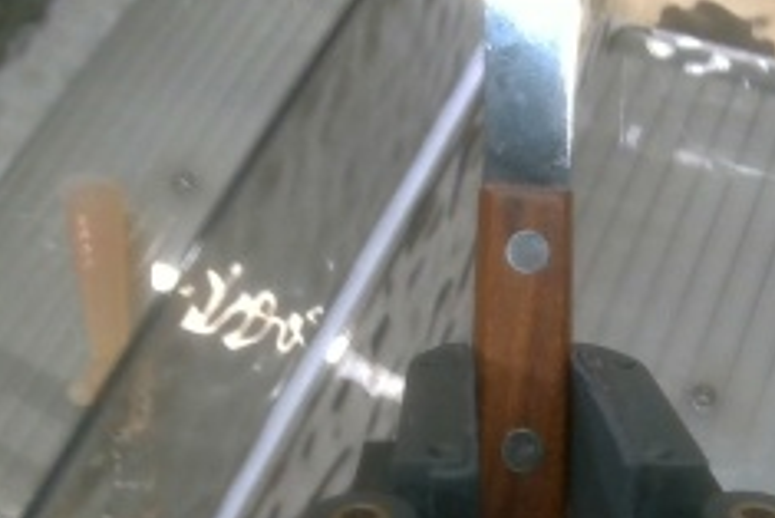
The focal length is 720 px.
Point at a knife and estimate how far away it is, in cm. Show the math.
Pixel: (519, 338)
Edges: (477, 352), (570, 354)
Span in pixels = sqrt((570 - 477)^2 + (354 - 352)^2) = 93 px
Real span: about 1.1 cm
Distance from the camera = focal length * real span / span in pixels = 720 * 1.1 / 93 = 8.5 cm
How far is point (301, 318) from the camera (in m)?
0.221
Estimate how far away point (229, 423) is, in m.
0.204
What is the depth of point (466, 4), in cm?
24.3
